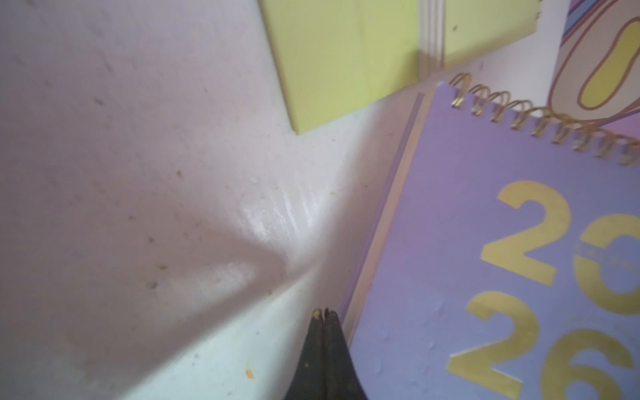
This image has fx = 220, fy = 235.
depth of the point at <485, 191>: 96 mm
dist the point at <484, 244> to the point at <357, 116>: 77 mm
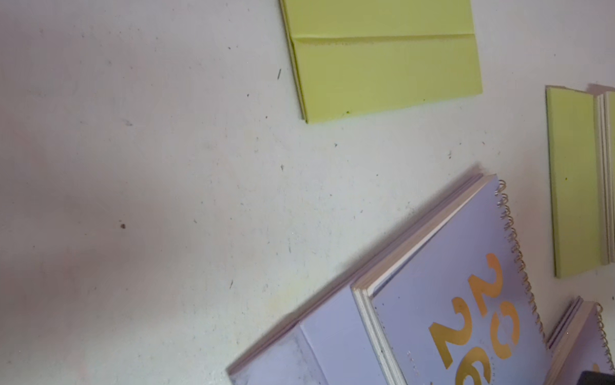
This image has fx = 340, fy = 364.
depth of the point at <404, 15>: 217 mm
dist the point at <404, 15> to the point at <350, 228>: 123 mm
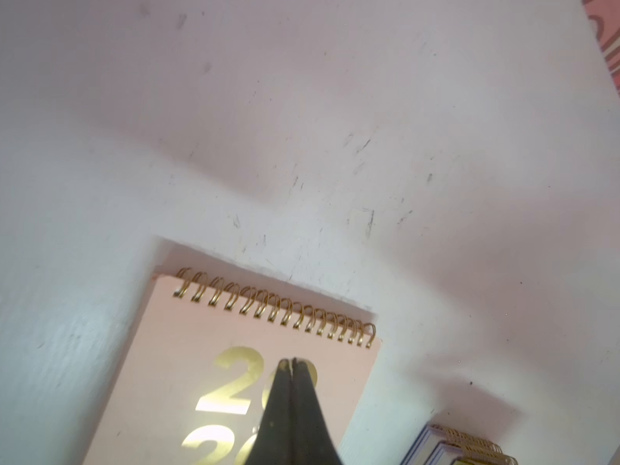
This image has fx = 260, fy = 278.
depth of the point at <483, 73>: 182 mm
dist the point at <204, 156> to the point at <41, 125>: 60 mm
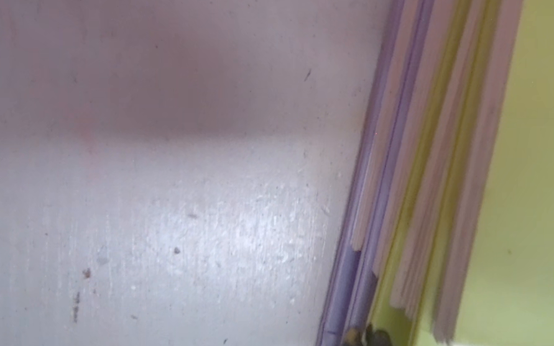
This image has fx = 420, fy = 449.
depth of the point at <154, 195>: 139 mm
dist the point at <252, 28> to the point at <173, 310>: 92 mm
